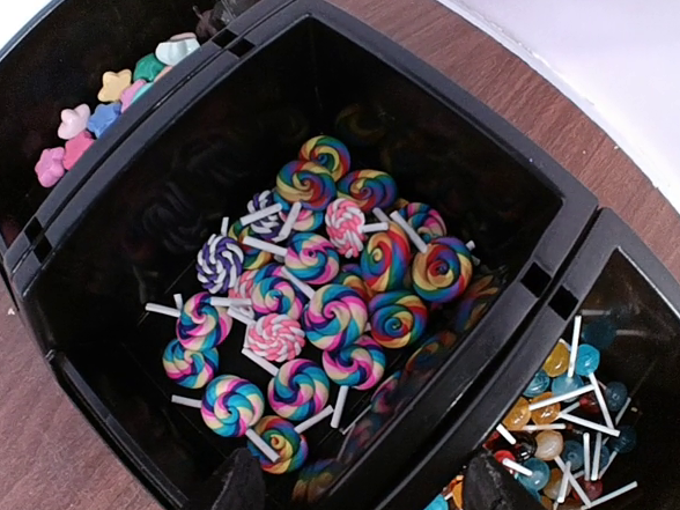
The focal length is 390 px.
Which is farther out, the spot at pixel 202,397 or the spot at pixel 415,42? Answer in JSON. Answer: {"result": "spot at pixel 415,42"}
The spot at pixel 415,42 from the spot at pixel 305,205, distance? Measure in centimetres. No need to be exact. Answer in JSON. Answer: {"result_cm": 13}
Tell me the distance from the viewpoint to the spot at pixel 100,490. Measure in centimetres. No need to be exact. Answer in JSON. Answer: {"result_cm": 15}
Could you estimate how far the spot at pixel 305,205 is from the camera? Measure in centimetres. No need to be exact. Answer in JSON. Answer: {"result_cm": 16}
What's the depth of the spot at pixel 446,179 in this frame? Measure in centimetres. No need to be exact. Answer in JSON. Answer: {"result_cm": 14}
